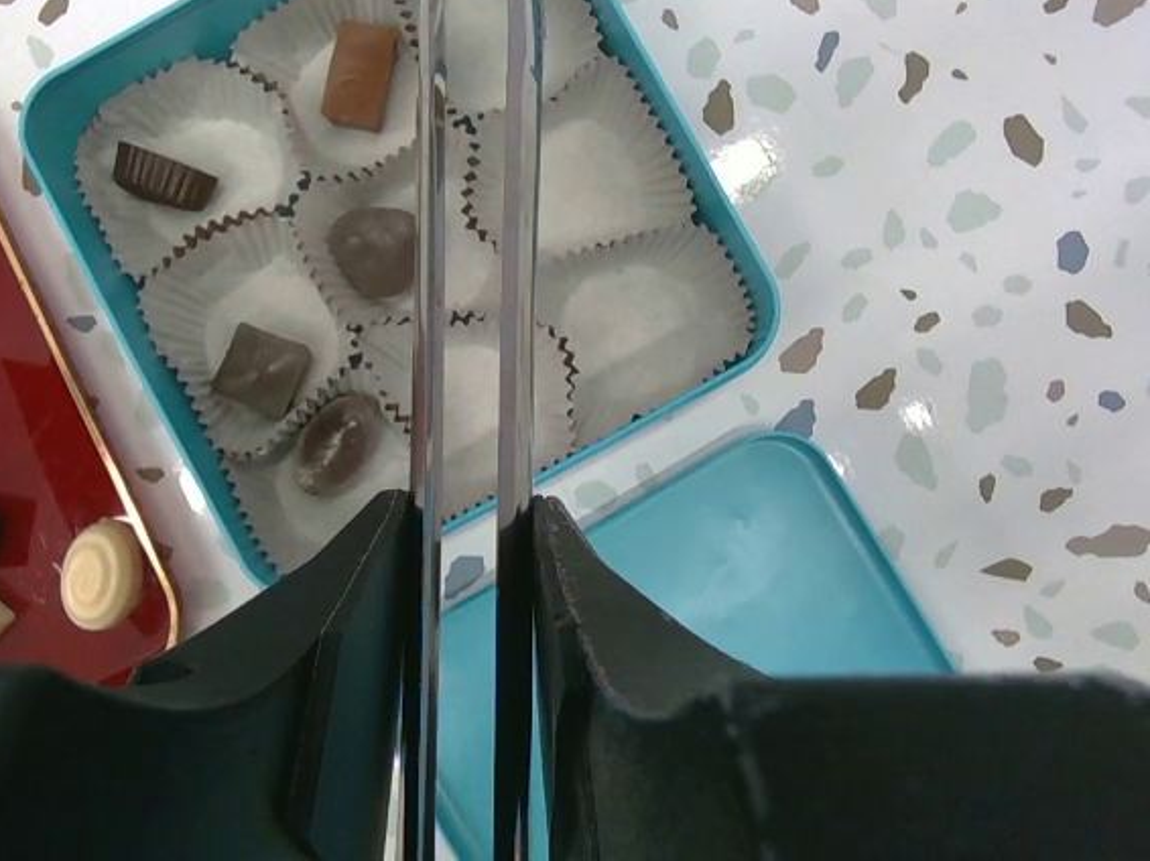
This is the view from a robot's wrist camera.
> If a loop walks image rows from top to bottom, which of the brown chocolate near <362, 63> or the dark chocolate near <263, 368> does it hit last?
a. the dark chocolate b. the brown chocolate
a
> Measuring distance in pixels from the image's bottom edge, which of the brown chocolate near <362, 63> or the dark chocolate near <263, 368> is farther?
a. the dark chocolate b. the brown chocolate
b
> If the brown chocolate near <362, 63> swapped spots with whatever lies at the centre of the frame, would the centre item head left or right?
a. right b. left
b
